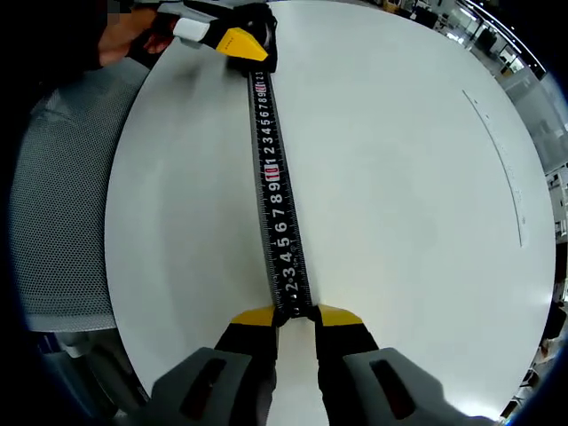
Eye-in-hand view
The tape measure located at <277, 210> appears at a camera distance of 11.8 centimetres.
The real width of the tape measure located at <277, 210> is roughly 2.2 centimetres.
